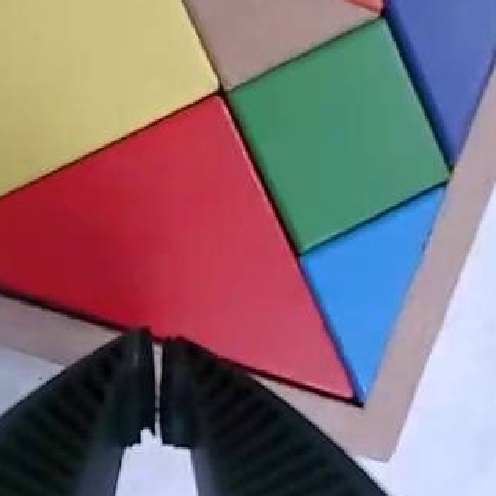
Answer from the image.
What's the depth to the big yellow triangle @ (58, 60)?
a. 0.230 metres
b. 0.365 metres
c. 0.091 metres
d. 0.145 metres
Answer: d
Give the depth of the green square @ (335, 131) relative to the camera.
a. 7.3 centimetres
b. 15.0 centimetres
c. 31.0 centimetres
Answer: b
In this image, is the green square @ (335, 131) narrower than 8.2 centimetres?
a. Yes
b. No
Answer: a
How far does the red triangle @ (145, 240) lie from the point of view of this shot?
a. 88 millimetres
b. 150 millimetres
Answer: b
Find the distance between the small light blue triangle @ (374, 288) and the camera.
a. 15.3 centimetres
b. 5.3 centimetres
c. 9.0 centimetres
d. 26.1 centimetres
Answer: a
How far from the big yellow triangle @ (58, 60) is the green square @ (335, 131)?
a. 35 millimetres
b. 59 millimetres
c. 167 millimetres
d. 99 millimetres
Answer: b
